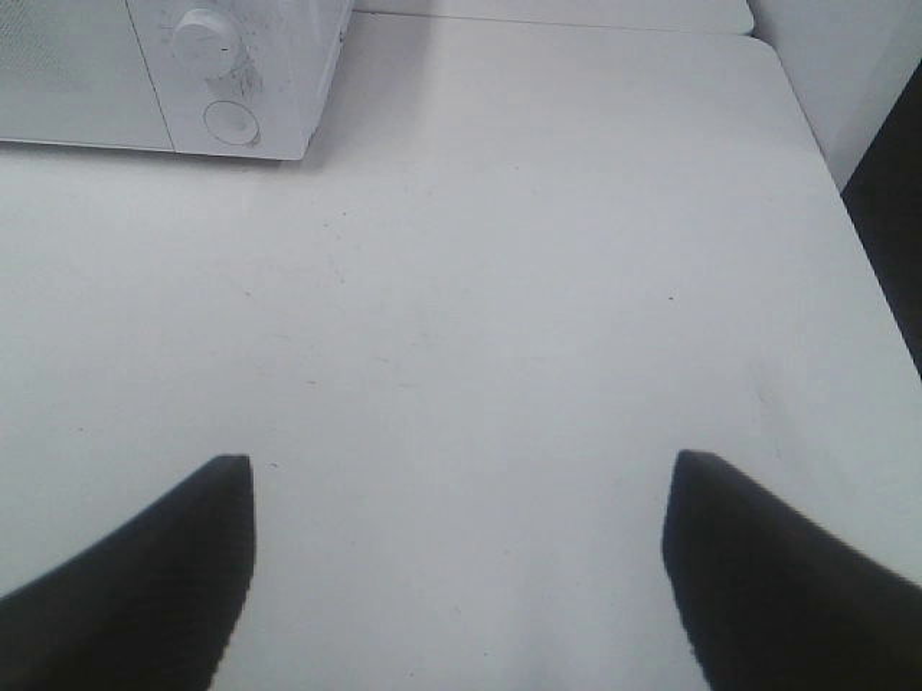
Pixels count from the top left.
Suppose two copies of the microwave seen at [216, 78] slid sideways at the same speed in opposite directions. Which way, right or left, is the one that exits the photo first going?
left
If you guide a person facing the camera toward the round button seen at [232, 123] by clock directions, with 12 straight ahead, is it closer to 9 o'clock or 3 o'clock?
3 o'clock
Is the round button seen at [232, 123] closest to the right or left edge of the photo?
left
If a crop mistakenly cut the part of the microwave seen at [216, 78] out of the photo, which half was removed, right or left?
left
